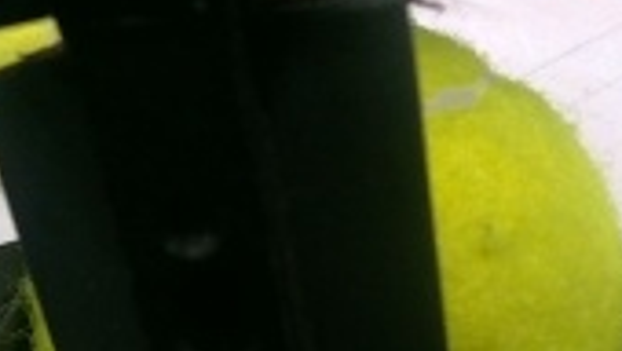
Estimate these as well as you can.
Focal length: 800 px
**Estimate depth: the yellow tennis ball at 521,287. Reply in plain English.**
That's 2.2 inches.

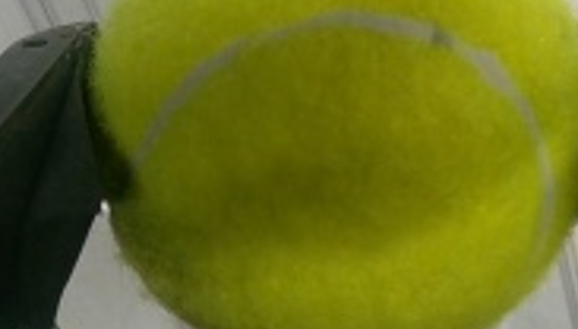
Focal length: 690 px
**Estimate depth: point 415,58. Reply in plain English.**
That's 3.1 inches.

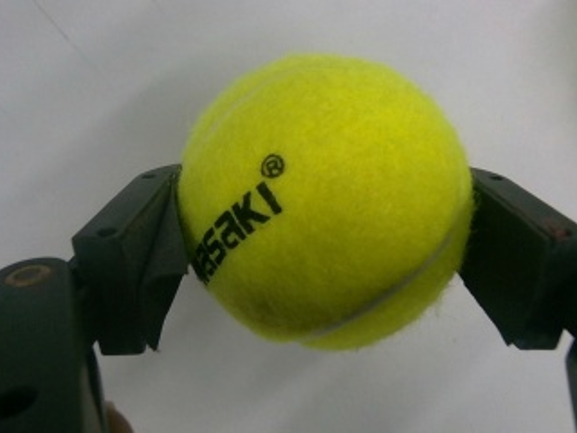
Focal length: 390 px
**Estimate depth: the fuzzy yellow tennis ball at 325,199. Reply in plain English.**
That's 2.9 inches.

